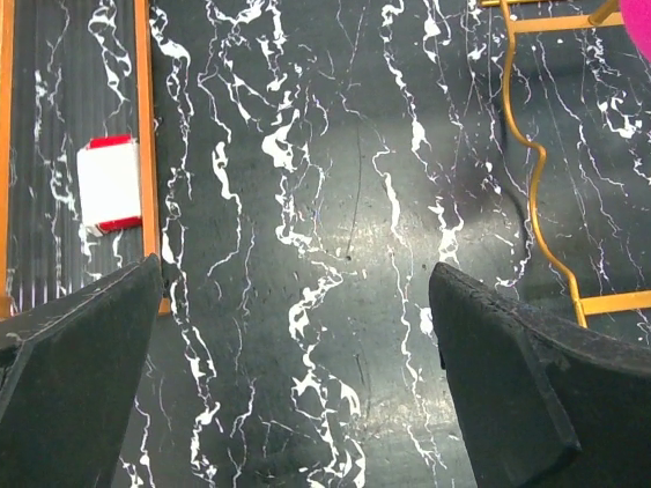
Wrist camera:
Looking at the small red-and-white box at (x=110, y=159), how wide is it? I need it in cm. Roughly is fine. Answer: 5 centimeters
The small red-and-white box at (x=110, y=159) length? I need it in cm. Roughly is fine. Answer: 8 centimeters
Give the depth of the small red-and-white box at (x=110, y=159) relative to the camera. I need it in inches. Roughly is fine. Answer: 15 inches
